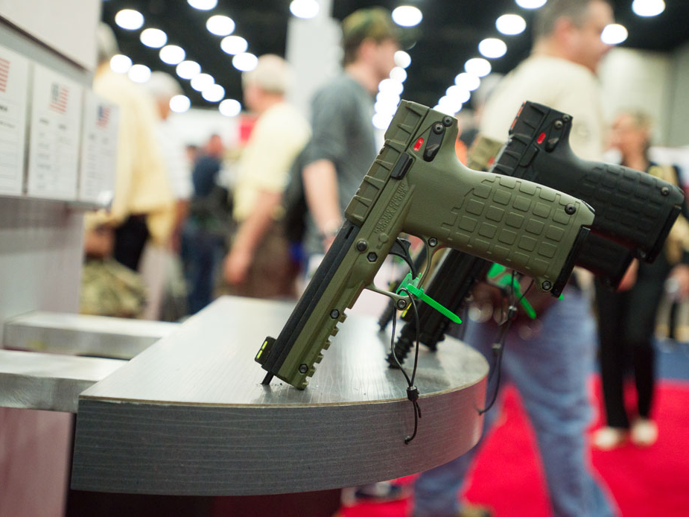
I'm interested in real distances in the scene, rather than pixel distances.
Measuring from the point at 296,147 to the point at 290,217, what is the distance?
2.01ft

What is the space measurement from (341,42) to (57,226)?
1.42m

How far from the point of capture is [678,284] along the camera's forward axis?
5.83 metres

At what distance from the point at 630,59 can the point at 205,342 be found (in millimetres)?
8704

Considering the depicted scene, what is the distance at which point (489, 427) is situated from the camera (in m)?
2.06

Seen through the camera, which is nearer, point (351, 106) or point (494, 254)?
point (494, 254)

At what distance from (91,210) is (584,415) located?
1.55 metres

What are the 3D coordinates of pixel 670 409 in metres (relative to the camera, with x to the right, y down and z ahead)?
(2.13, 0.98, 4.27)

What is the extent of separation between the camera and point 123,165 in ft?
8.56

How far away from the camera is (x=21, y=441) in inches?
56.8

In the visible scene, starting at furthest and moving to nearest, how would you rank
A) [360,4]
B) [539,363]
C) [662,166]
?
[360,4] → [662,166] → [539,363]

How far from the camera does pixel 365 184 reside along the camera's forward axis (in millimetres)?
862

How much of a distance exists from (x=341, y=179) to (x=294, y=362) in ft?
4.88

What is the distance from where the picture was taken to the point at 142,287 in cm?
233

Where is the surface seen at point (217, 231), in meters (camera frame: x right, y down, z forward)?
(-0.97, -0.21, 4.91)

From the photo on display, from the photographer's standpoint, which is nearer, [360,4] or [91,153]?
[91,153]

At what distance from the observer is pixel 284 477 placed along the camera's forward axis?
753 mm

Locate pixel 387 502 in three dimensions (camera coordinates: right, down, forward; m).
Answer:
(0.18, 1.00, 2.65)

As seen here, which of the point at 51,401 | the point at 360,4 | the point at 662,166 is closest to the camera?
the point at 51,401

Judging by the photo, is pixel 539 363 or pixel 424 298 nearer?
pixel 424 298

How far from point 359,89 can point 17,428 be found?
5.00 feet

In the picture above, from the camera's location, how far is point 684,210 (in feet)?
11.7

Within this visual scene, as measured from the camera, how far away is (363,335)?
1.29m
